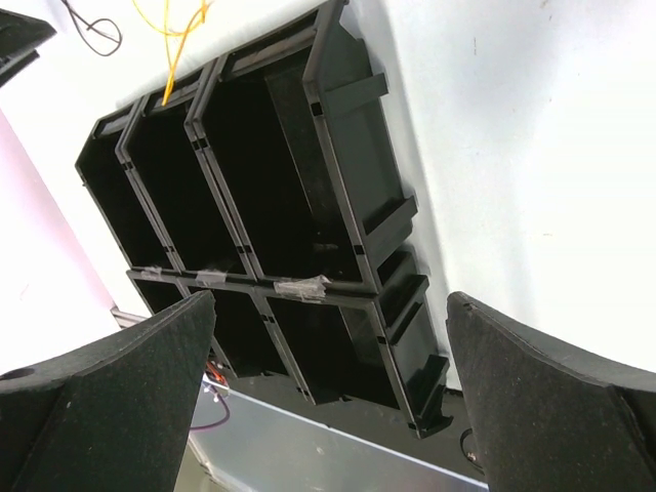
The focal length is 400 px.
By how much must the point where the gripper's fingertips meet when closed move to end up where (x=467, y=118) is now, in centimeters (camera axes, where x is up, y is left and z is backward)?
(10.1, -8.8, -10.8)

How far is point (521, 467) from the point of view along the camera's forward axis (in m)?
0.090

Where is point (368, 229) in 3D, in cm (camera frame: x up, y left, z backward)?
(1.3, -2.3, -26.0)

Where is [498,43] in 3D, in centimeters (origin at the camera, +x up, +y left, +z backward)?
(11.8, -9.5, -22.8)

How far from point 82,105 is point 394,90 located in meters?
0.458

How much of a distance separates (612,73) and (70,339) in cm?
97.1

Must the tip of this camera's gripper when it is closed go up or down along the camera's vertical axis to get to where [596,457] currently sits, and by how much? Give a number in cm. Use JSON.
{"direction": "down", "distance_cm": 1.8}

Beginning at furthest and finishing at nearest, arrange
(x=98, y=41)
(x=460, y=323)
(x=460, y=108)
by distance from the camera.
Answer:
(x=98, y=41), (x=460, y=108), (x=460, y=323)

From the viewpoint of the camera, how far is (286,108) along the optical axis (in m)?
0.332

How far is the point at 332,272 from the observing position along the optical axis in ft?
0.970

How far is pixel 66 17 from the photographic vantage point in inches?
17.91

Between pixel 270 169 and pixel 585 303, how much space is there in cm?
25.7

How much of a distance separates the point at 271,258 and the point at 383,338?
4.66 inches

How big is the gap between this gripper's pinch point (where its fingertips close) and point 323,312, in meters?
0.249

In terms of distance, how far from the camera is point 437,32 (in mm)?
243

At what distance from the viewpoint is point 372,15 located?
26.0 cm

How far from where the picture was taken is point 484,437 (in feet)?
0.367

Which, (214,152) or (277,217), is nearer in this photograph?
(214,152)

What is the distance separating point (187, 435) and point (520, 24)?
252 millimetres

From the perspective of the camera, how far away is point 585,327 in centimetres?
27.9

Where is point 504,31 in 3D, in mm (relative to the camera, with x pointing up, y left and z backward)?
(123, -97, -223)

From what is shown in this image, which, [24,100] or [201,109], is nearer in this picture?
[201,109]

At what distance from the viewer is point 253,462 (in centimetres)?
81.9

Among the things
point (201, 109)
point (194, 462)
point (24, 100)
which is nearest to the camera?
point (201, 109)

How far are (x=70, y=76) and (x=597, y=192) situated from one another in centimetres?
59.7

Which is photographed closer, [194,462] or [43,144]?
[43,144]

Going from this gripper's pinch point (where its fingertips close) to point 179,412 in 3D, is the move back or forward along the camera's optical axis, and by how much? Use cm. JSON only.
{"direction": "back", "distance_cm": 3.5}
